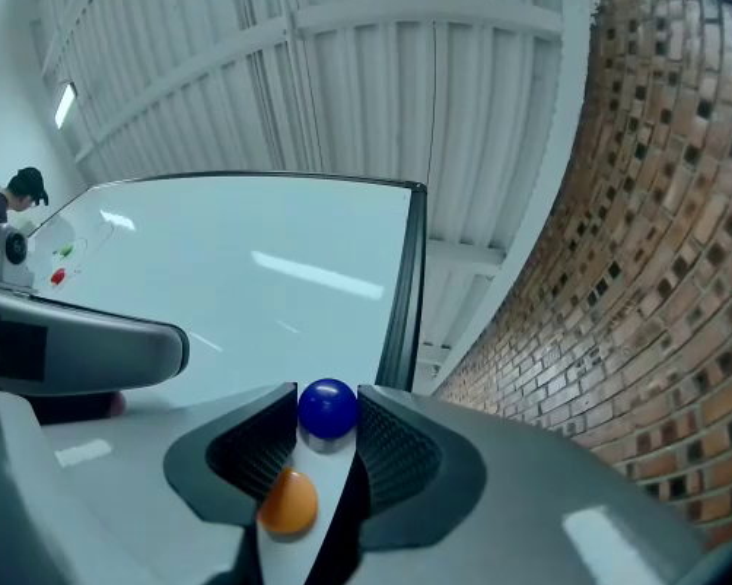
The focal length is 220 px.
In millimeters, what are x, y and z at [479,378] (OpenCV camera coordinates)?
(793, 594, 1435)

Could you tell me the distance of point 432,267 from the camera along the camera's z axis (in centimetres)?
162.6

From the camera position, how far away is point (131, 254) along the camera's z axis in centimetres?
17.2

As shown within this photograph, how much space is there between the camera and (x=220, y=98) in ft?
3.406

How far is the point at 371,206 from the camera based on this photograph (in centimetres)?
24.3

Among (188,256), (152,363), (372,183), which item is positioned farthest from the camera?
(372,183)

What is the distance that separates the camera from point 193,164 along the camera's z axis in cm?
147.6

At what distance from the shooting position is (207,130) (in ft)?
4.042

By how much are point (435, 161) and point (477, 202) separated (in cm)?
39.3

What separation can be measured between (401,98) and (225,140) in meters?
1.359

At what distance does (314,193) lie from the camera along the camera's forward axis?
262mm

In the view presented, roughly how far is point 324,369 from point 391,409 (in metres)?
0.048

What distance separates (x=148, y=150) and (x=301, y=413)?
119.07 inches

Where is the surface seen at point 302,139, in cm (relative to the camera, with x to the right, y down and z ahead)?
(-40.3, -104.2, 125.4)

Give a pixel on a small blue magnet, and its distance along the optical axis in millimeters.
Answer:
[327,412], 109 millimeters

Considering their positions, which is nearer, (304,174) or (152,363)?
(152,363)

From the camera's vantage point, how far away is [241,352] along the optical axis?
122mm

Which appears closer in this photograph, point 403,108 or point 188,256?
point 188,256
